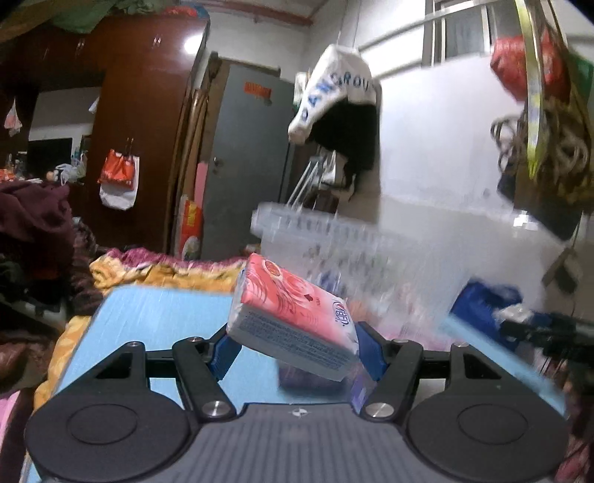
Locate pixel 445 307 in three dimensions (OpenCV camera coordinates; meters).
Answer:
(0.191, 0.056, 0.316)

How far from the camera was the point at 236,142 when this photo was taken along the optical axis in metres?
2.397

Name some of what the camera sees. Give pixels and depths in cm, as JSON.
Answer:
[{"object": "blue table", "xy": [160, 320], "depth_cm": 27.3}, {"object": "white wall", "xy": [446, 167], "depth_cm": 91.8}]

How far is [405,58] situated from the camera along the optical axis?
1.068m

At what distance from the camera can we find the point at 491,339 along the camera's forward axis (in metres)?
0.573

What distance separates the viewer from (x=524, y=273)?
0.610 metres

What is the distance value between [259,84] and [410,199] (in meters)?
2.059

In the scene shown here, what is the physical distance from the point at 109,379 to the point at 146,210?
2309mm

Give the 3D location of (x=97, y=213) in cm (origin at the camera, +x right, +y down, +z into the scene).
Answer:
(-165.3, -41.3, 183.2)

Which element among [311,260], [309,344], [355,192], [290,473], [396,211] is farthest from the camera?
[355,192]

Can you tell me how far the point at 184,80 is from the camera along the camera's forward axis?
1764 millimetres

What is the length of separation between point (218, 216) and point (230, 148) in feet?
2.165

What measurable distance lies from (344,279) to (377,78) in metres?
1.545

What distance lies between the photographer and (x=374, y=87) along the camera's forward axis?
4.291 feet

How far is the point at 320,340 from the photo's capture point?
0.127m

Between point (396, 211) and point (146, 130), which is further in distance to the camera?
point (146, 130)

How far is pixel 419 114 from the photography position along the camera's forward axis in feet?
3.386

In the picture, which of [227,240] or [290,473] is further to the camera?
[227,240]
